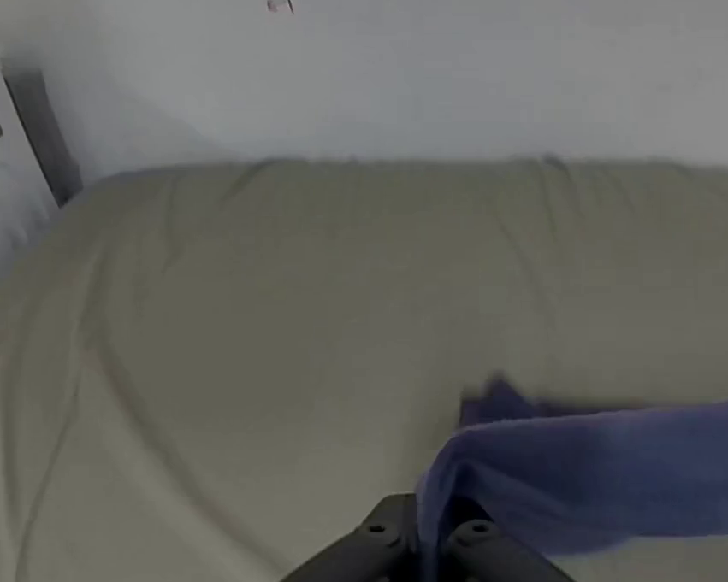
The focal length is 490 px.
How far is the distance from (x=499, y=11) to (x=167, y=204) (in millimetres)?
591

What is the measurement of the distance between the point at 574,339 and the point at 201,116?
80.3cm

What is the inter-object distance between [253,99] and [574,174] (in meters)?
0.575

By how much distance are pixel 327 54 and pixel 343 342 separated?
54.2 centimetres

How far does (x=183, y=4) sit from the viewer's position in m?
0.746

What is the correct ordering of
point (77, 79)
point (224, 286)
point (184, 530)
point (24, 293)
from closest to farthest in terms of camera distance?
point (184, 530) < point (224, 286) < point (24, 293) < point (77, 79)

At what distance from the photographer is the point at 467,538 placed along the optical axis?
8.5cm

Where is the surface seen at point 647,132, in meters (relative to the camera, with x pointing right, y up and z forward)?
(0.467, 0.270, 0.691)

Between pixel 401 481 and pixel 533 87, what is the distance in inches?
25.28

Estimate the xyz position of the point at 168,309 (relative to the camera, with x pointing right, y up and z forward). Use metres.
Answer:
(-0.218, -0.021, 0.519)

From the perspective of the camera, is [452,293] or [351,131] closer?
[452,293]

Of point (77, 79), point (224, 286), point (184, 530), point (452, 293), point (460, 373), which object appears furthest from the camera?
point (77, 79)

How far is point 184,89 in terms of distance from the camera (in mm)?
858

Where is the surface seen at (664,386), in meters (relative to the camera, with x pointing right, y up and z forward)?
(0.244, -0.080, 0.342)

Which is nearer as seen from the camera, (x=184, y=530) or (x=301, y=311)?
(x=184, y=530)

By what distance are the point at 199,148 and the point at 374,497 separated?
82.8 cm

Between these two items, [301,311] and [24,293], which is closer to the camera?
[301,311]

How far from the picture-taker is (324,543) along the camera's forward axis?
29.8cm

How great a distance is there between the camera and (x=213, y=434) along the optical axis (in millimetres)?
382

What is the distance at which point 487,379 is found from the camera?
38.4 cm

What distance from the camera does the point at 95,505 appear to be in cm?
33.9

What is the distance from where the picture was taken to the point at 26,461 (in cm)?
37.9

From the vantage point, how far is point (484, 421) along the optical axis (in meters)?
0.351
